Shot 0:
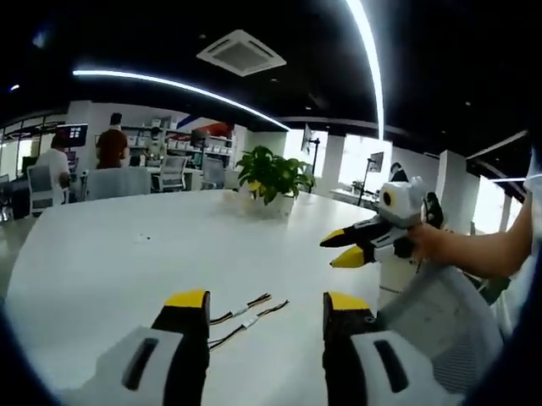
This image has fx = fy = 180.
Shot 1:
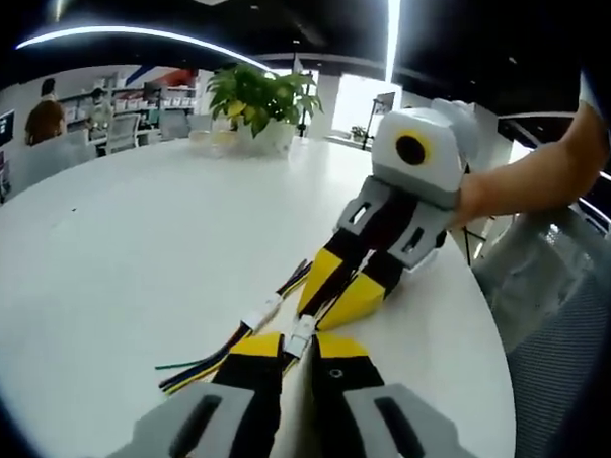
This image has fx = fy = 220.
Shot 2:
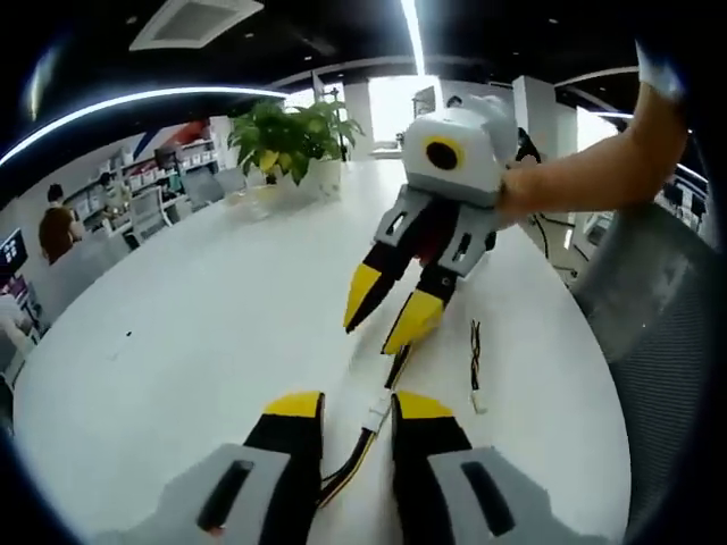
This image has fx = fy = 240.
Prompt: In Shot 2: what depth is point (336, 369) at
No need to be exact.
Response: The camera sees point (336, 369) at a depth of 19 cm.

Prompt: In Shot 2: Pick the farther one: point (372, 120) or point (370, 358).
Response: Comparing point (370, 358) and point (372, 120), the more distant object is point (372, 120).

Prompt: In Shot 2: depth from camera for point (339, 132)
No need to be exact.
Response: The z-distance from the camera to point (339, 132) is 58 cm.

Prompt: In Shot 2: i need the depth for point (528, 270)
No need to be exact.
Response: The depth of point (528, 270) is 28 cm.

